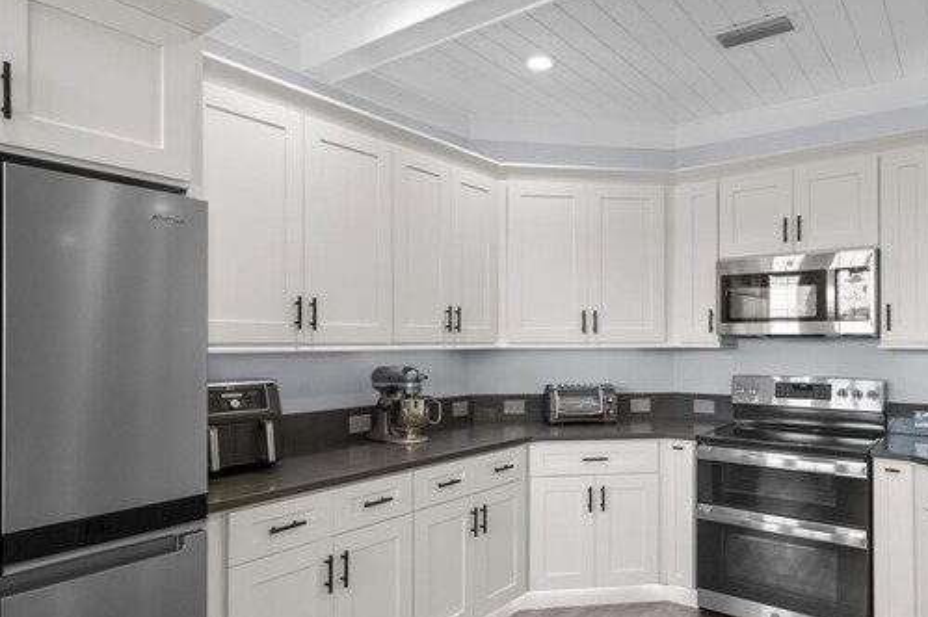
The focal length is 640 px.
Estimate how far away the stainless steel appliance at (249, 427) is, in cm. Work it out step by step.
Edges: (244, 380), (244, 469)
Real span ≈ 33.3 cm
Span in pixels = 469 - 380 = 89 px
Distance = focal length · real span / span in pixels = 640 · 33.3 / 89 = 239.5 cm
